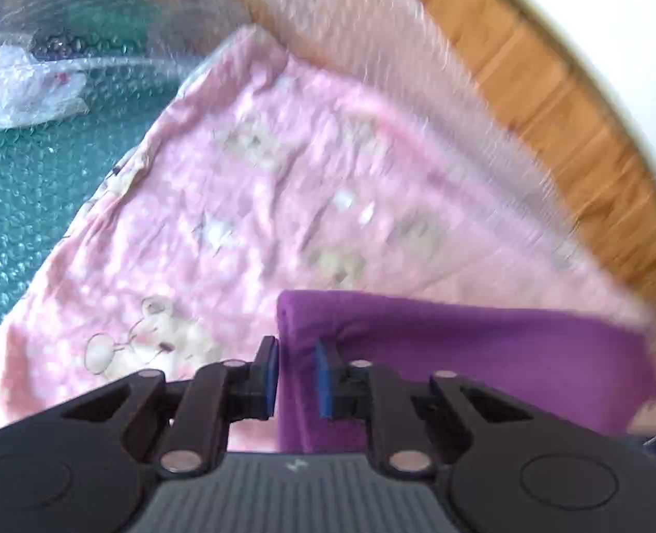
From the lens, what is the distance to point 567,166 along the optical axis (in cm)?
40.5

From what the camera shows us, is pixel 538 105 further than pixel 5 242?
Yes

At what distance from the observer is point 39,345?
0.421 ft

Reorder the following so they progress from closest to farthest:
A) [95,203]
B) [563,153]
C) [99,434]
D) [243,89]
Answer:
[99,434] < [95,203] < [243,89] < [563,153]

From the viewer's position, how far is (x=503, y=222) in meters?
0.409

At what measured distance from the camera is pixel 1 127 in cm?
16.7

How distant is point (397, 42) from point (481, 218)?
23.8 centimetres

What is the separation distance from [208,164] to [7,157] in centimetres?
13.6

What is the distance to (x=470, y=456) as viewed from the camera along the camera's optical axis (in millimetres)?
61

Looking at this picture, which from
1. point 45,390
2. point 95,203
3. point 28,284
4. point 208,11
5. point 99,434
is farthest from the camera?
point 208,11

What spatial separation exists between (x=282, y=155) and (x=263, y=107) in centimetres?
4.7

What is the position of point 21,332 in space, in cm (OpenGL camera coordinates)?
(-13.0, -2.9, -12.5)

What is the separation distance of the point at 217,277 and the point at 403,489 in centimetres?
16.6

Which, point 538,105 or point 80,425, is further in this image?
point 538,105

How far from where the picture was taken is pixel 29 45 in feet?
0.557

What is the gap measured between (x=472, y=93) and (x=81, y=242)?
0.277 m

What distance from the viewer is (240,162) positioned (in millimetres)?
257

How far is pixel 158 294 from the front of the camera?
6.97 inches

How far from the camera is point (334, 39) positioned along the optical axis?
219 mm

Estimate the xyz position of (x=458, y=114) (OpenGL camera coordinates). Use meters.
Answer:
(0.104, 0.118, -0.275)

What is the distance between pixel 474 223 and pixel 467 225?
17 millimetres

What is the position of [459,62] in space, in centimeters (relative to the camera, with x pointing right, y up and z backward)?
(13.1, 19.5, -32.1)

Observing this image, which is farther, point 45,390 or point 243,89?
point 243,89
